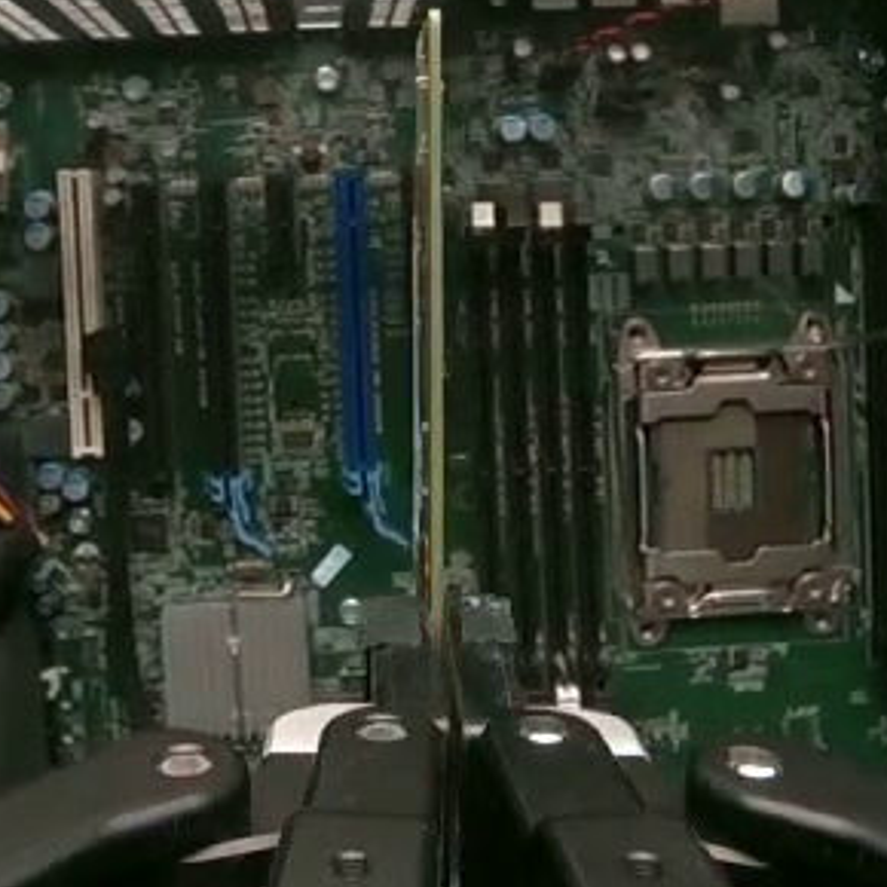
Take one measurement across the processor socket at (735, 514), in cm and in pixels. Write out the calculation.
Actual size ≈ 8.1 cm
Edge pixels: (724, 353), (742, 612)
Apparent size = √((742 − 724)² + (612 − 353)²) = 260 px
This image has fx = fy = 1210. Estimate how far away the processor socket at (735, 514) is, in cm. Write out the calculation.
Distance from the camera = focal length × actual size ÷ apparent size = 1210 × 8.1 ÷ 260 = 37.7 cm
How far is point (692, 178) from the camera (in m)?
0.371
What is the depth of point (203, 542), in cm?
37.4
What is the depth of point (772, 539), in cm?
37.6
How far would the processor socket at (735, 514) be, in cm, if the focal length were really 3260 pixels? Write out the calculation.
Distance from the camera = focal length × actual size ÷ apparent size = 3260 × 8.1 ÷ 260 = 101.6 cm
